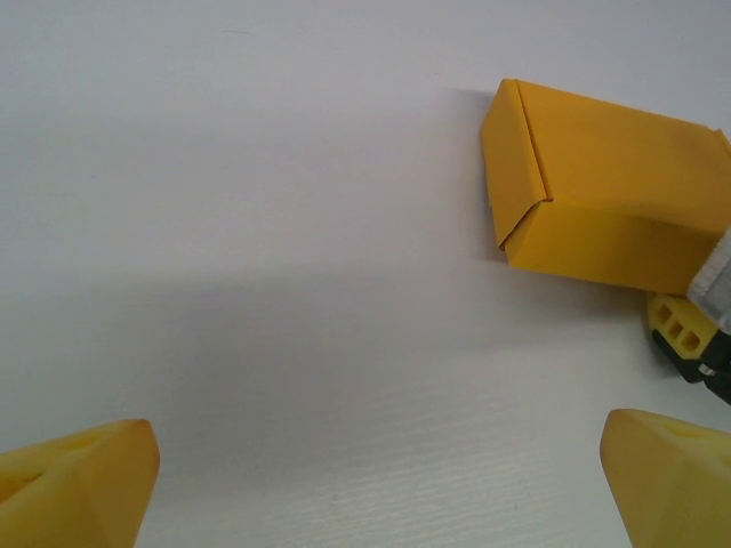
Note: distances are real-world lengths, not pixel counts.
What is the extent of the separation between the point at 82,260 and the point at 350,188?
0.14 metres

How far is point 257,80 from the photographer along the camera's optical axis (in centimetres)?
26.9

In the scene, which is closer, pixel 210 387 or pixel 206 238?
pixel 210 387

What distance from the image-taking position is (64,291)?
0.19m

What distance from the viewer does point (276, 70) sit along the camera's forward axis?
27.6cm

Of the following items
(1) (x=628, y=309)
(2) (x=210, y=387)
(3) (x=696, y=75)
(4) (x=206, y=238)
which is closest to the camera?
(2) (x=210, y=387)

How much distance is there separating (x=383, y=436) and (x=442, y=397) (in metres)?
0.04

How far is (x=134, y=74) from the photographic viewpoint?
0.25 meters

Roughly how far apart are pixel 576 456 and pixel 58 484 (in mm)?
232

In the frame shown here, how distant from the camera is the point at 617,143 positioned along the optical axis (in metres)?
0.23

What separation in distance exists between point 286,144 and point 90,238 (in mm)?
112

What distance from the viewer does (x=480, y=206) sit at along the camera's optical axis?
0.28 m

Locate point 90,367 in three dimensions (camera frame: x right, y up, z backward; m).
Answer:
(-0.113, -0.039, -0.185)

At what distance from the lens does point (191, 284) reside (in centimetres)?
21.0

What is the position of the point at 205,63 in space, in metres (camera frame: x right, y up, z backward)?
(-0.093, 0.125, -0.263)

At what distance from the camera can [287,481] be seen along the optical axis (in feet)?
0.62

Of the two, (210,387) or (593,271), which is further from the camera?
(593,271)

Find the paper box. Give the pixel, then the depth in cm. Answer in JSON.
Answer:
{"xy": [600, 194], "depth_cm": 19.9}
